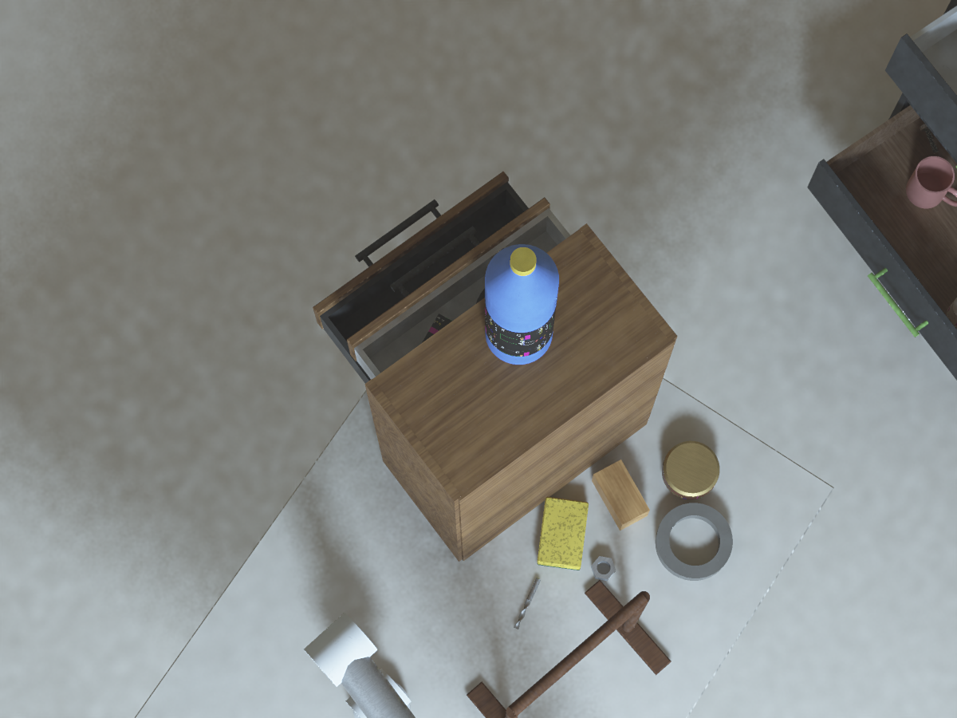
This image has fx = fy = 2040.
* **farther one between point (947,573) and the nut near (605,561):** point (947,573)
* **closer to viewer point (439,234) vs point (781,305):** point (439,234)
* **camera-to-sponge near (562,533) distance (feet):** 10.0
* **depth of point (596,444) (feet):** 9.7
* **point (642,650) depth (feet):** 9.9
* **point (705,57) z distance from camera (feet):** 13.3
